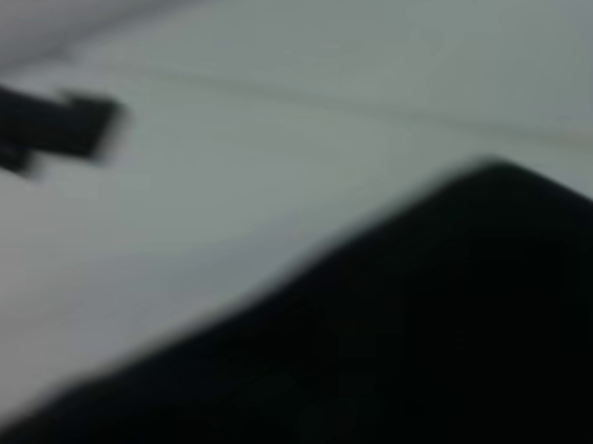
(1) From this vantage point, how far off is the shirt @ x=496, y=431?
1: 33.3 centimetres 2: 204.0 centimetres 3: 111.5 centimetres 4: 60.9 centimetres
Solution: 1
(2) Find the depth of the spot at x=216, y=302.
1: 132.9 centimetres 2: 77.3 centimetres 3: 26.1 centimetres 4: 44.9 centimetres
Solution: 4
(3) what is distance of the spot at x=304, y=182 to the camera
1: 24.0 centimetres 2: 54.3 centimetres 3: 36.1 centimetres
Solution: 2
